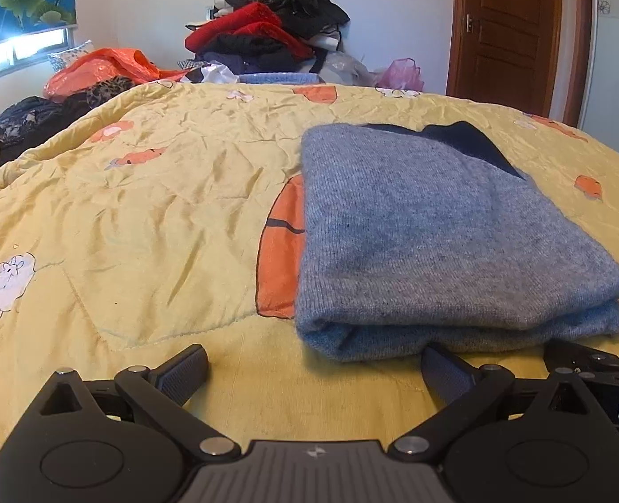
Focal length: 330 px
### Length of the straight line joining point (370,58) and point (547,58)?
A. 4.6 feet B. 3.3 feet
A. 4.6 feet

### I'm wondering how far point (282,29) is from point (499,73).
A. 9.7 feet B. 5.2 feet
B. 5.2 feet

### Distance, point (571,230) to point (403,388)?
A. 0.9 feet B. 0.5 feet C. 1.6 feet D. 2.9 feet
B. 0.5 feet

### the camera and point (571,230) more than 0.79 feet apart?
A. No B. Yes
A. No

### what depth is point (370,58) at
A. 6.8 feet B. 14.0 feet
A. 6.8 feet

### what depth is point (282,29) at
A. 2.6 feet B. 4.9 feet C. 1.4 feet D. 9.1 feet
B. 4.9 feet

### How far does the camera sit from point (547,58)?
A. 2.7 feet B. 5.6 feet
B. 5.6 feet

